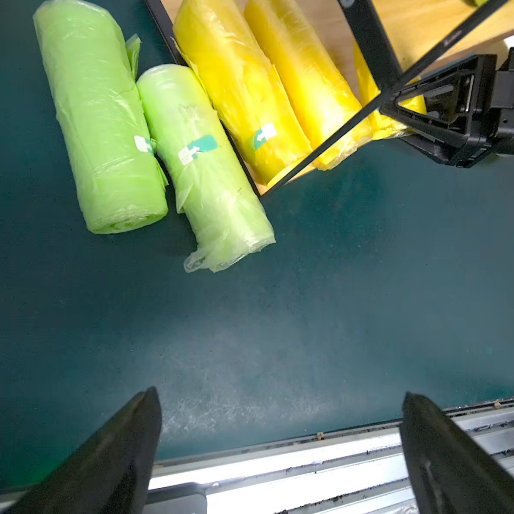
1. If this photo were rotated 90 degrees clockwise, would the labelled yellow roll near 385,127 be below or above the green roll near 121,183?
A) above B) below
B)
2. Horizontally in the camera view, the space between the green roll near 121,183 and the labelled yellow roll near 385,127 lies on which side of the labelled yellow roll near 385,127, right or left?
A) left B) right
A)
